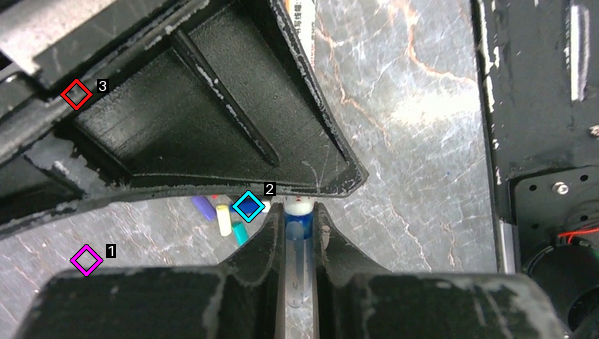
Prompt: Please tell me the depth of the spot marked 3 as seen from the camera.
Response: 6 centimetres

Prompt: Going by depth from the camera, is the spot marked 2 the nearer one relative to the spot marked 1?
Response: yes

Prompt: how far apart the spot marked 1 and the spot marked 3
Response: 39 centimetres

